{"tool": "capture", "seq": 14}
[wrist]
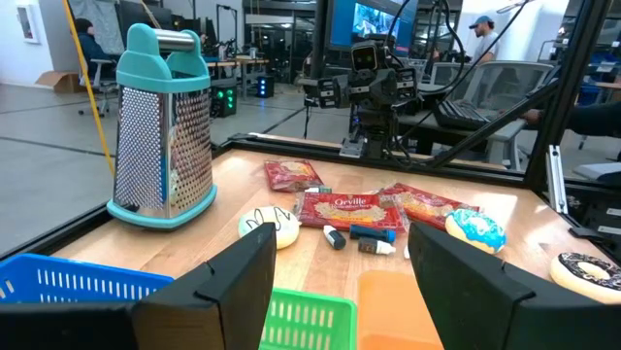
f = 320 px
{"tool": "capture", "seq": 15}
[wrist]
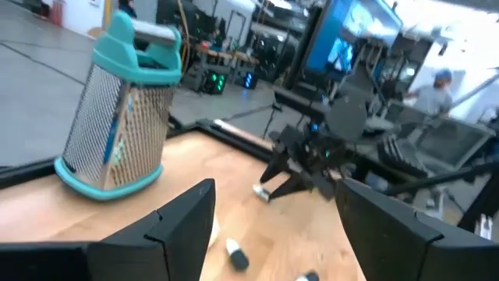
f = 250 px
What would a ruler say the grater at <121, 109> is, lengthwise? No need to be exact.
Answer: 260 millimetres.
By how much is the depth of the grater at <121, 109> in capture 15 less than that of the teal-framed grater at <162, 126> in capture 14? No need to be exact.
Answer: 58 millimetres.
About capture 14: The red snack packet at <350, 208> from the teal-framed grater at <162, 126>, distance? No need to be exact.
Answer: 301 millimetres.
